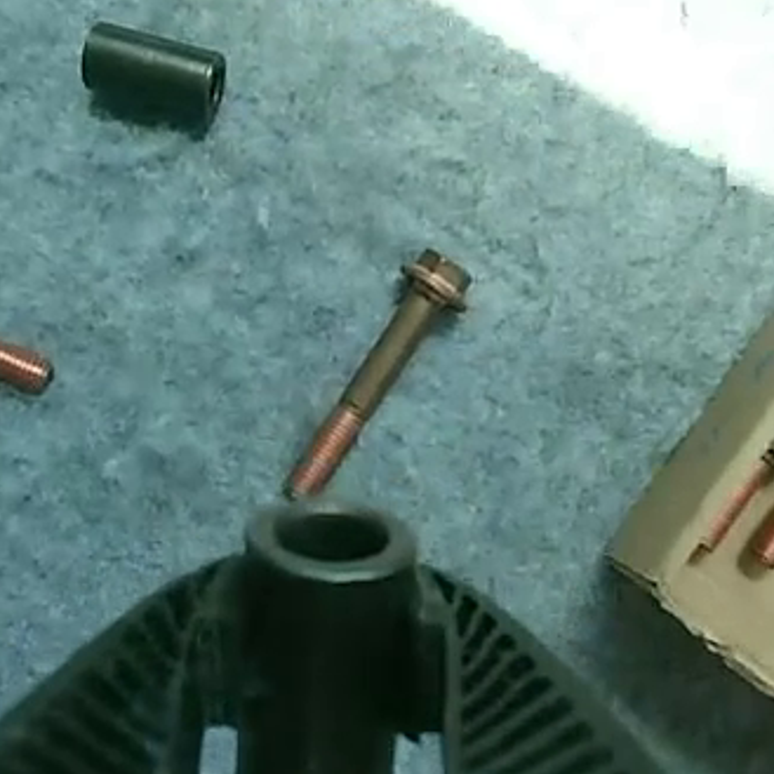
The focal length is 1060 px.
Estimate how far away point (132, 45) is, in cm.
27.7
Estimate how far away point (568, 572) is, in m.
0.29
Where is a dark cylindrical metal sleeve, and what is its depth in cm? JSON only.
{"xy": [154, 81], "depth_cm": 27.8}
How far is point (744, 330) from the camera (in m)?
0.29
